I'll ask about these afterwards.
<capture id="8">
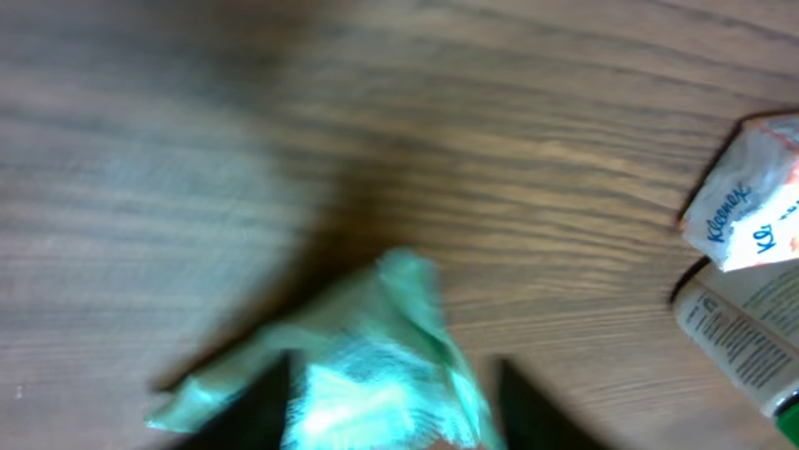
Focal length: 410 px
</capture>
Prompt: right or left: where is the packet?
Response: right

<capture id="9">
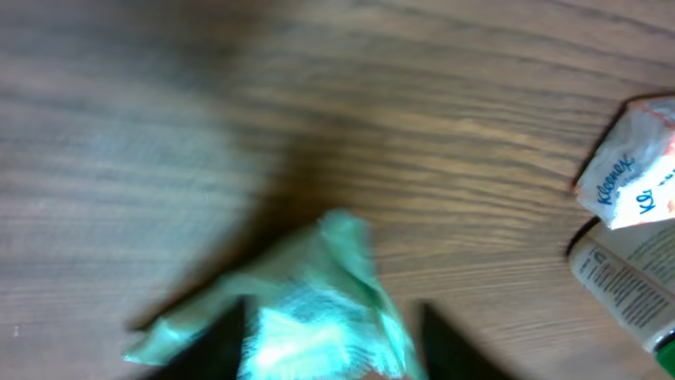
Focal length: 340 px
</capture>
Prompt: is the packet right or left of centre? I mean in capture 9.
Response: right

